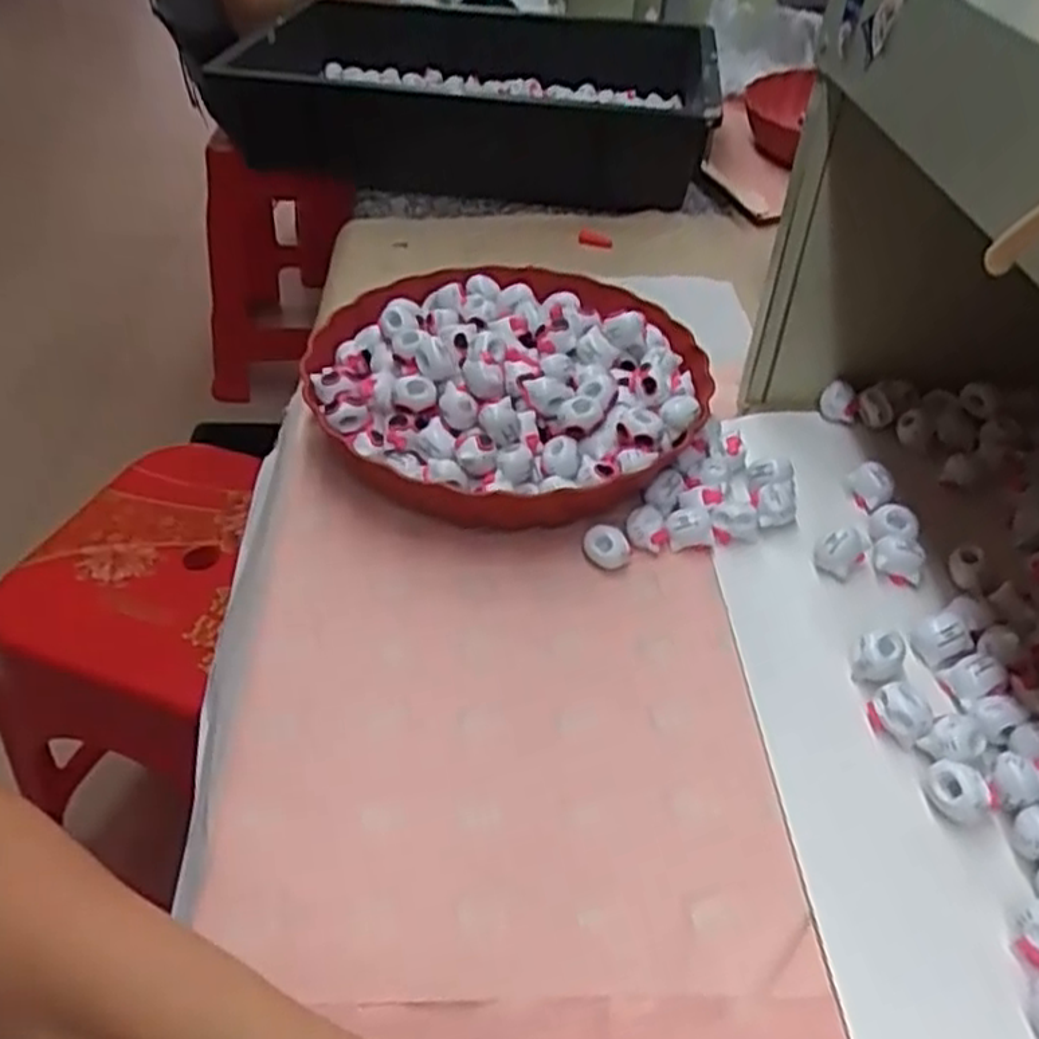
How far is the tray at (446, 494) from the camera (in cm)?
57.7
